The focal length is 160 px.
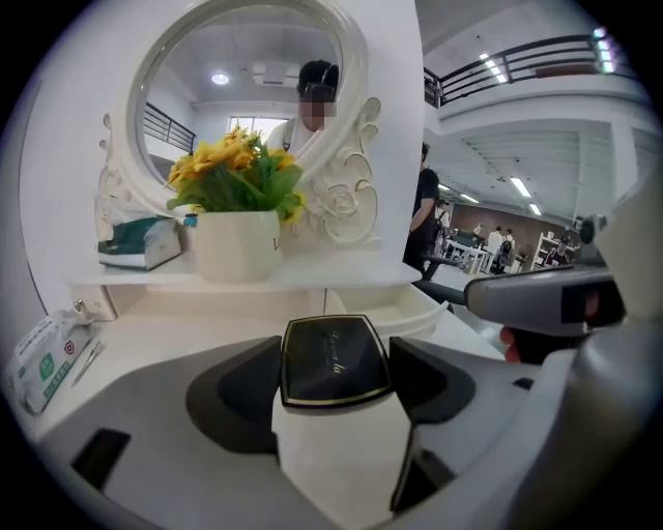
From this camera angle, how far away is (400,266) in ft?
0.914

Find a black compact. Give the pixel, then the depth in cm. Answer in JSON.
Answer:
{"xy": [336, 359], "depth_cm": 8.5}

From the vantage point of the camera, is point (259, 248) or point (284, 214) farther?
point (284, 214)

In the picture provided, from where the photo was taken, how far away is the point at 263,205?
6.48 inches

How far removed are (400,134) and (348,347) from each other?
45.7 centimetres

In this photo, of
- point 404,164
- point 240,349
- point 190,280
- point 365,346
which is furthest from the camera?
point 404,164

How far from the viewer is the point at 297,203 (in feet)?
0.799

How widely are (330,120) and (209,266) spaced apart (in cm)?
29.5

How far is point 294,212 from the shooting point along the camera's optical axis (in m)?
0.256

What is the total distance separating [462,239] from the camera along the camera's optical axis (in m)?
3.898

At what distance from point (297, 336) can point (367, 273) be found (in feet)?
0.513

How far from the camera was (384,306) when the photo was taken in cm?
27.4

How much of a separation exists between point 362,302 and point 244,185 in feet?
0.758

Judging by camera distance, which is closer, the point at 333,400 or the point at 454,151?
the point at 333,400

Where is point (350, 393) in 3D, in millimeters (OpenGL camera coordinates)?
(9, -69, -68)

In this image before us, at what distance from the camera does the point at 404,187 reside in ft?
1.189

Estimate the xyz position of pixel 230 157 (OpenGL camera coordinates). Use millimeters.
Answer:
(-113, 116, -133)

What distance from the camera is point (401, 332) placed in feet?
0.516
